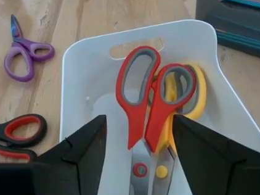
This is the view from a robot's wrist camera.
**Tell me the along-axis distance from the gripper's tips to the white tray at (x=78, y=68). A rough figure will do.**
0.09 m ahead.

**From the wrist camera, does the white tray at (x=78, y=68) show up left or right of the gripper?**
My answer: left.

